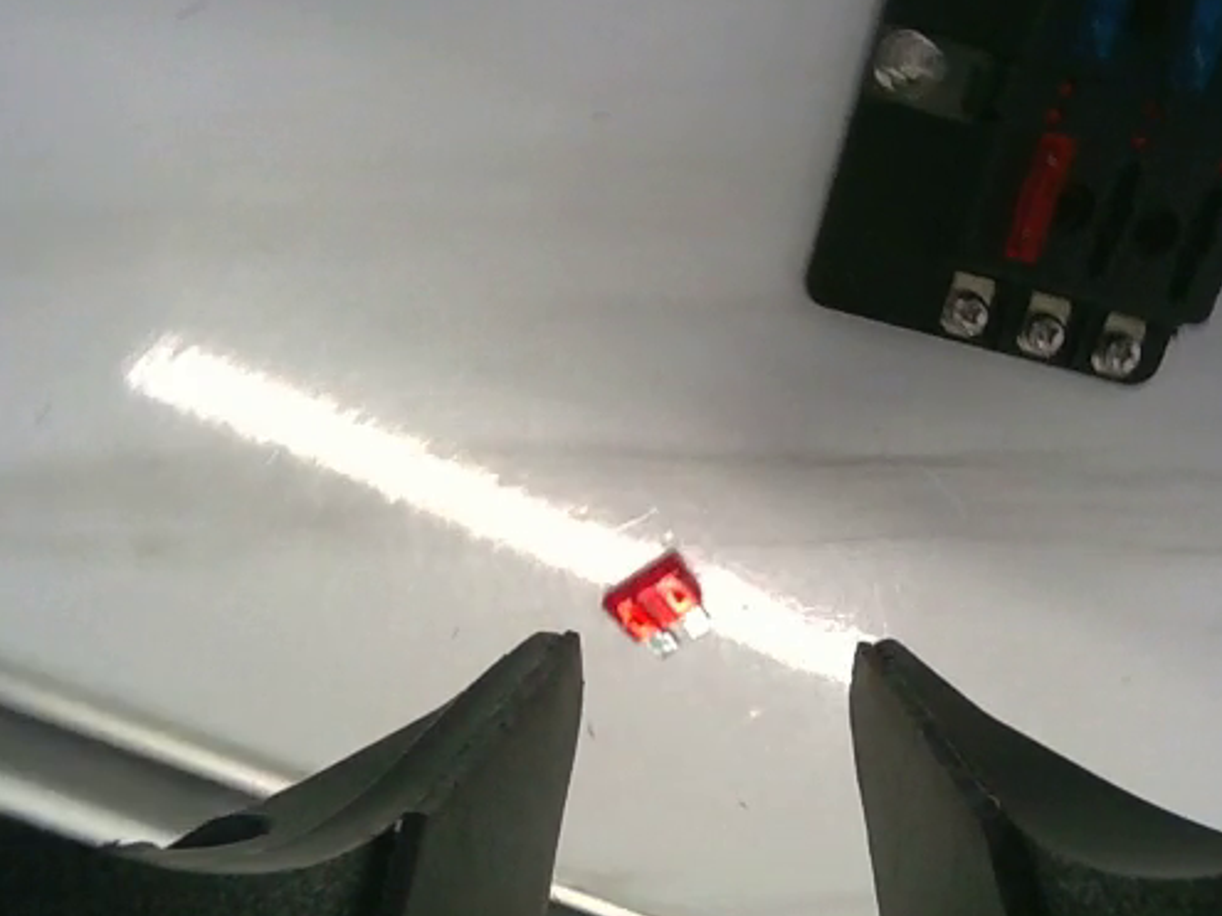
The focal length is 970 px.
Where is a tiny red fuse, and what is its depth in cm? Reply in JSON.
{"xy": [657, 606], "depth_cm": 20.7}
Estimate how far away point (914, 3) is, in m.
0.162
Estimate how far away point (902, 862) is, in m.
0.107
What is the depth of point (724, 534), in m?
0.202
